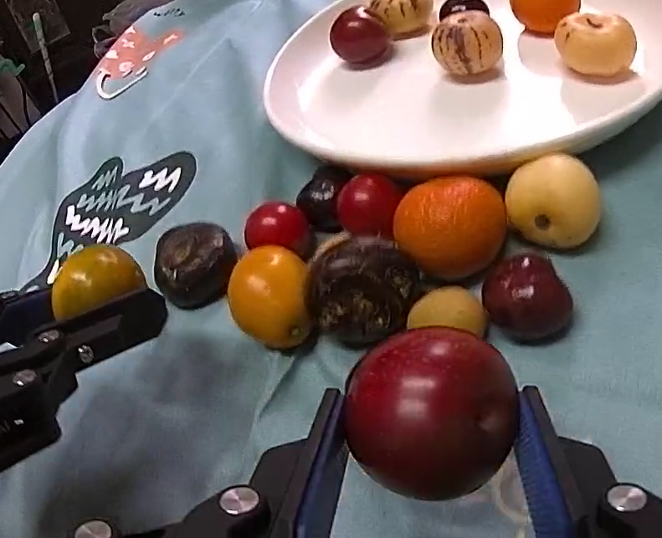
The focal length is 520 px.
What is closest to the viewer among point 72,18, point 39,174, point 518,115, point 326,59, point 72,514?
point 72,514

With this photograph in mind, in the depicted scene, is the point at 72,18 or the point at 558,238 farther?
the point at 72,18

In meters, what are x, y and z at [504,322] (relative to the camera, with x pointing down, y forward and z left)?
(0.019, 0.171, -0.060)

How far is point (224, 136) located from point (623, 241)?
0.879 ft

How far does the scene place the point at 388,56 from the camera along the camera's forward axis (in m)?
0.33

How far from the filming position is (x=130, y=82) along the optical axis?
1.679ft

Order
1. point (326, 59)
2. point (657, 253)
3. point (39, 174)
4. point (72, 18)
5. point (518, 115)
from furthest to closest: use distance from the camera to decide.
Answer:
point (72, 18) > point (39, 174) > point (326, 59) > point (518, 115) > point (657, 253)

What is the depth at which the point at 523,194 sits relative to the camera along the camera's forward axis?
7.33 inches

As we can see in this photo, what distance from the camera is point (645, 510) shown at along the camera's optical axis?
6.2 cm

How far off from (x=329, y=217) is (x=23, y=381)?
159 mm

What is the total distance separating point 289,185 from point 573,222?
158 mm

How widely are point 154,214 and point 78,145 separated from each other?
0.665ft

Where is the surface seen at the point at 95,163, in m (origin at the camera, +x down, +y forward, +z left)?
(-0.091, 0.416, 0.211)

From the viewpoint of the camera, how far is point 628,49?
0.22m

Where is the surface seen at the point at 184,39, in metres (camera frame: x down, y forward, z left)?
(-0.259, 0.536, 0.178)

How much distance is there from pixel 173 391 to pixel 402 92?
8.25 inches

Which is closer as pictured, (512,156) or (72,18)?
(512,156)

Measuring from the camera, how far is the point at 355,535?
15.4 cm

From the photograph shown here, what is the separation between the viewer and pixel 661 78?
204 millimetres

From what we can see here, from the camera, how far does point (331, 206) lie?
0.786 ft

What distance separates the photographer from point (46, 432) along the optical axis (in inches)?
4.57

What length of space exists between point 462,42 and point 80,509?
30.4cm

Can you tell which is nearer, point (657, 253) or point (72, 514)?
point (657, 253)
